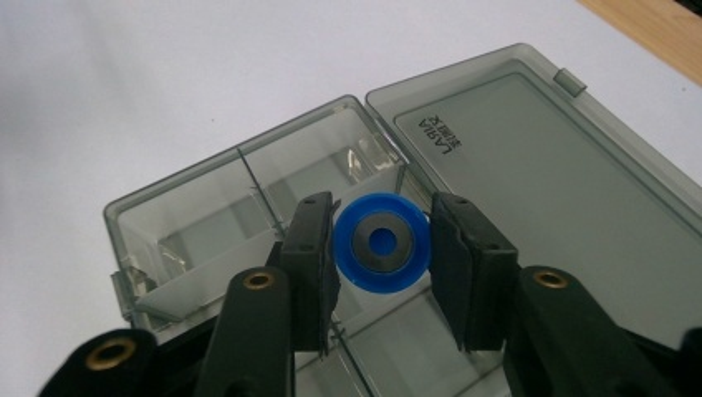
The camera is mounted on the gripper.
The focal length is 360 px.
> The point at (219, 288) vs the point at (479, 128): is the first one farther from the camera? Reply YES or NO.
NO
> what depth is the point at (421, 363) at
167 mm
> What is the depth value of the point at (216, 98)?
242 mm
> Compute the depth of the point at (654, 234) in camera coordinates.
190 mm
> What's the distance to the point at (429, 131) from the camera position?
213 mm
